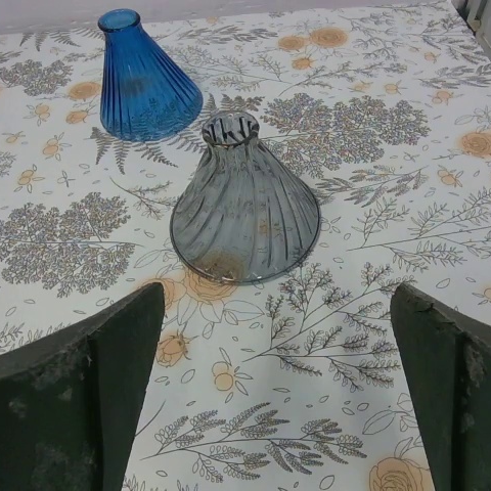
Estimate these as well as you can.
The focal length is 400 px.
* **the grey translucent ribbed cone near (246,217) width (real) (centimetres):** 9.3
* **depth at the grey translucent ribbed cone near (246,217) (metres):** 0.244
